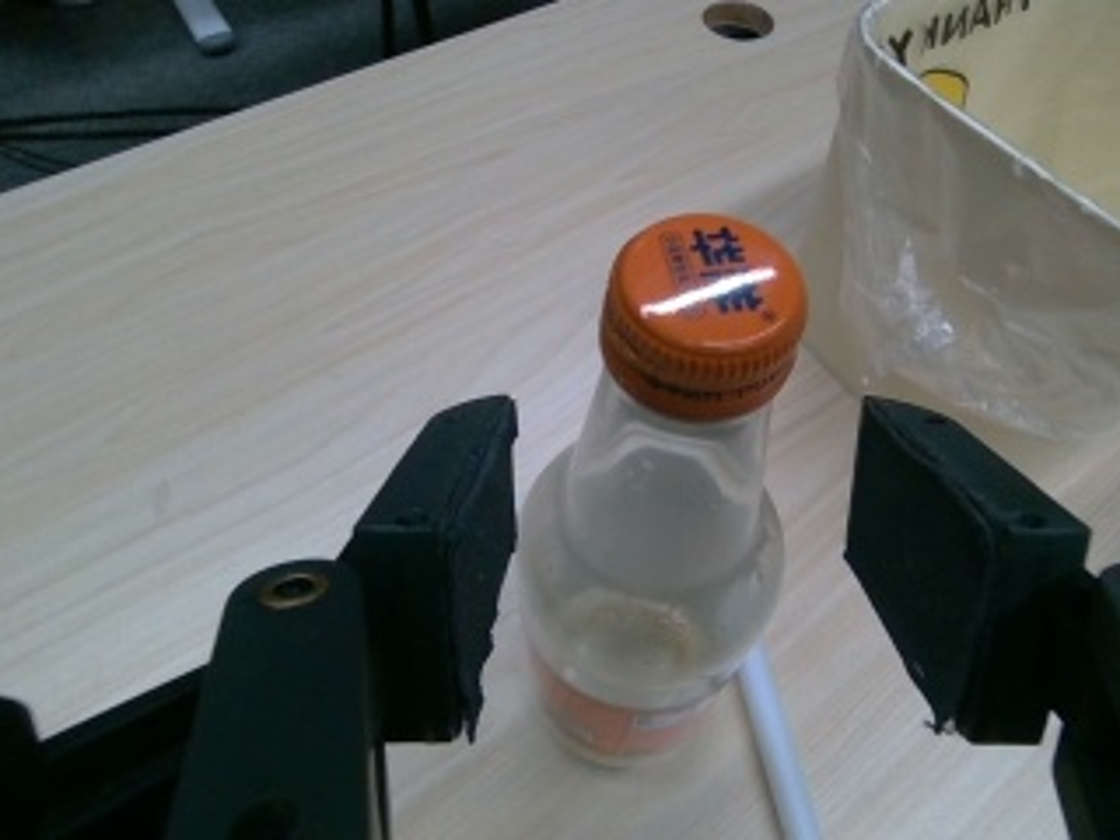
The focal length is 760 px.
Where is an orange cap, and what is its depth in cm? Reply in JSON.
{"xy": [708, 299], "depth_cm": 9.8}
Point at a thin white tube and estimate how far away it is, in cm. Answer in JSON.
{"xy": [761, 691], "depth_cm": 27.1}
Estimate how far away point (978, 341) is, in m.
0.25
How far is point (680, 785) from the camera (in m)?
0.26
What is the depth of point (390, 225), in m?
0.40
